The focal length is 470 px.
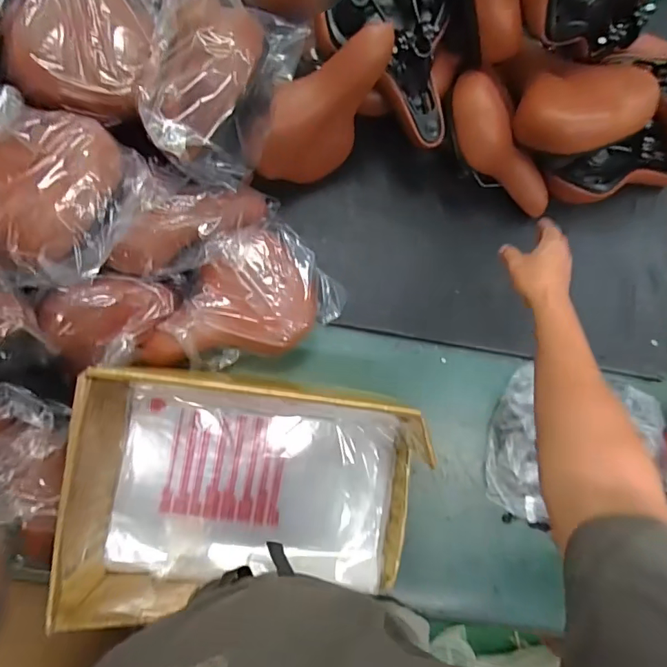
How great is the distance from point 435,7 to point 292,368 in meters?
0.571

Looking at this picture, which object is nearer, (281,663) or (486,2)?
(281,663)

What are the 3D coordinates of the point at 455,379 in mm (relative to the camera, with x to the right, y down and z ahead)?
(206, 77, 789)

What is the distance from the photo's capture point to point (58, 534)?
0.515m

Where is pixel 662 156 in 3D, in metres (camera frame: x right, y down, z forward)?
(0.559, -0.300, 0.796)

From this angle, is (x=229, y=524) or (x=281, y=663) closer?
(x=281, y=663)

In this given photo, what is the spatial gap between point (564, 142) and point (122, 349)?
0.657m

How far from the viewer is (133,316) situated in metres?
0.644

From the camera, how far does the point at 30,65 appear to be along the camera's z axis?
21.92 inches

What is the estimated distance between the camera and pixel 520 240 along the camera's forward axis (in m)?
0.781

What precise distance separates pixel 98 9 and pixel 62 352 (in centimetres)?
42.1

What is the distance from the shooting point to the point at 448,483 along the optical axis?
77.6 cm

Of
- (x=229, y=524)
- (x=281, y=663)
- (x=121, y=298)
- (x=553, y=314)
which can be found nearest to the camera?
(x=281, y=663)

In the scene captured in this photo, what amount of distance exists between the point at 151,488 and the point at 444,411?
47.3 cm

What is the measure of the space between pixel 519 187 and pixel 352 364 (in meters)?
0.388

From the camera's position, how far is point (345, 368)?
79.5 cm

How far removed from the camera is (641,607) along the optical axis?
0.291 meters

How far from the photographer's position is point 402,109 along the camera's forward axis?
26.30 inches

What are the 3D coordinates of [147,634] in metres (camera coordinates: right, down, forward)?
(-0.156, 0.253, 0.393)

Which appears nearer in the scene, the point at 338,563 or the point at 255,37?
the point at 255,37

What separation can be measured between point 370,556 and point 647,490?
0.388m

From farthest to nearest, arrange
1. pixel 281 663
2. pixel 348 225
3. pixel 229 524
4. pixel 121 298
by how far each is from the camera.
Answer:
pixel 348 225, pixel 229 524, pixel 121 298, pixel 281 663

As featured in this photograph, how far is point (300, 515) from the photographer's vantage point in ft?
2.342
